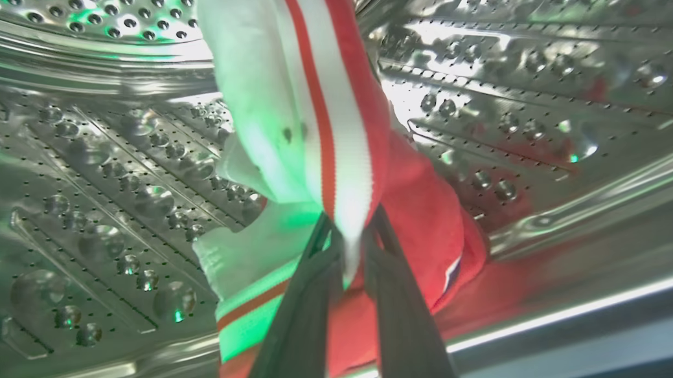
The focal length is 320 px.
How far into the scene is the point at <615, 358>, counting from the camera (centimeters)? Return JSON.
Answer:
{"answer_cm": 9.9}
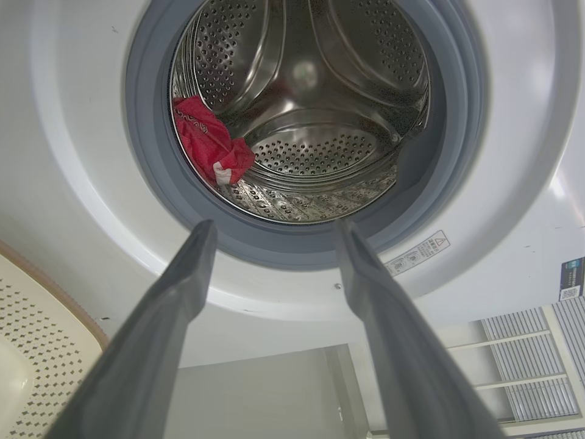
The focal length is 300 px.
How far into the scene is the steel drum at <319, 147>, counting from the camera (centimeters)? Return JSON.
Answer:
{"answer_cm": 72.3}
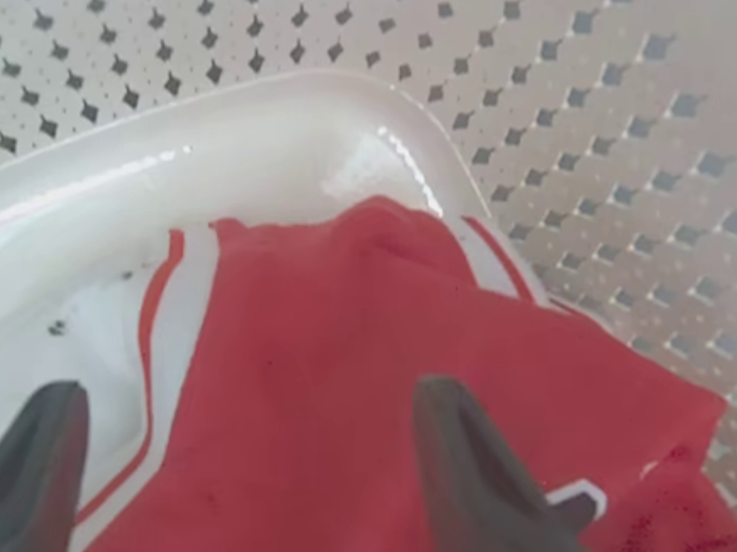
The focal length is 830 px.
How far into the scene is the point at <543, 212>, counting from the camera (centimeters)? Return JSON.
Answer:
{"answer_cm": 26.0}
